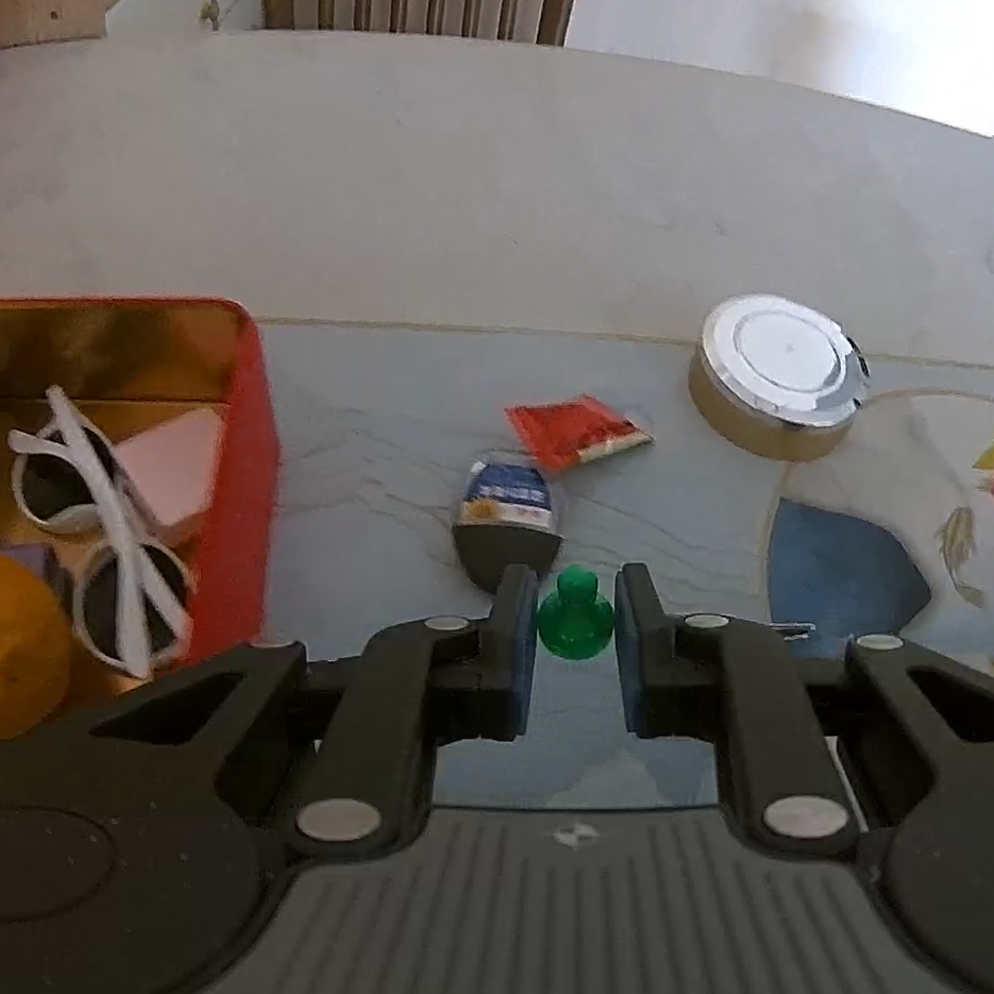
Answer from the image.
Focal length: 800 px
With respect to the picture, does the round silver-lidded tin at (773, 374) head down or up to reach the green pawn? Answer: down
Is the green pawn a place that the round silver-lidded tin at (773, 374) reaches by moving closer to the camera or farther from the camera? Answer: closer
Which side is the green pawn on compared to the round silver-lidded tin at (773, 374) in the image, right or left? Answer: left
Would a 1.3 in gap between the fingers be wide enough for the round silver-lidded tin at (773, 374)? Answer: No.
